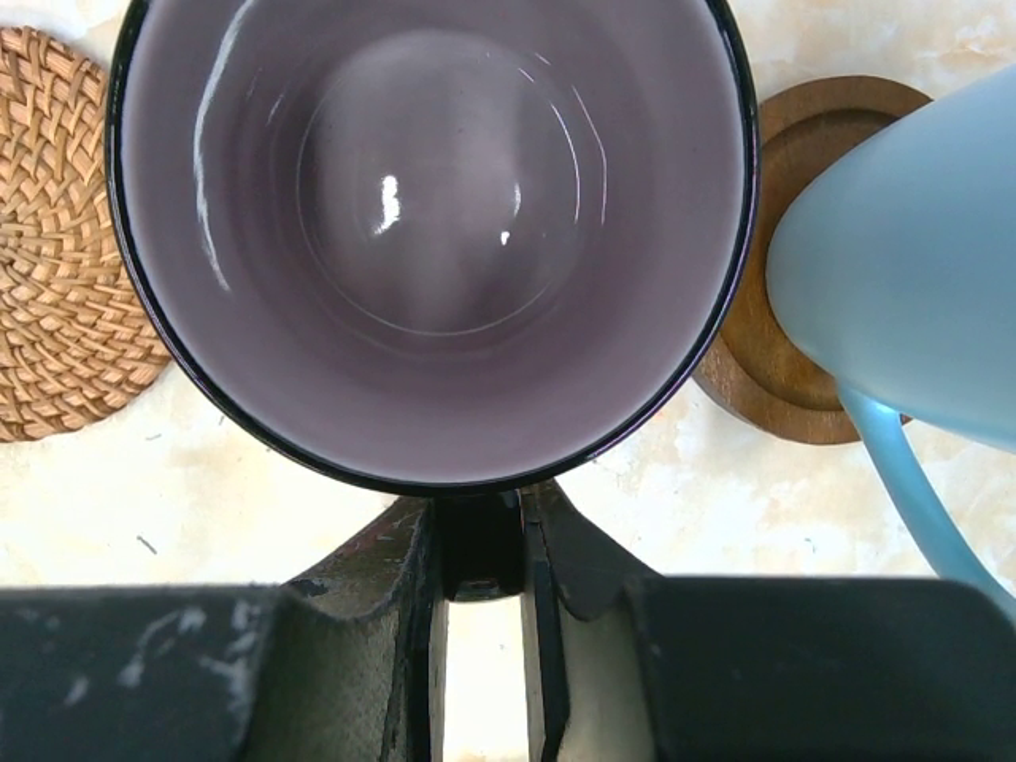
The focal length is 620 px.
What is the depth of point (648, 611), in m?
0.035
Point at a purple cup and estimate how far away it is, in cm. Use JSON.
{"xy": [429, 224], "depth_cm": 12.2}
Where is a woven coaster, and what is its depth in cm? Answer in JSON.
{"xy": [56, 318], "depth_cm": 16.7}
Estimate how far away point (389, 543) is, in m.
0.092
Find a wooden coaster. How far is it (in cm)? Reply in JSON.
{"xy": [777, 375], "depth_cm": 19.2}
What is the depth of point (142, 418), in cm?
17.6
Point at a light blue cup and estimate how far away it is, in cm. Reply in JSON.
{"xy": [921, 270], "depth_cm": 12.2}
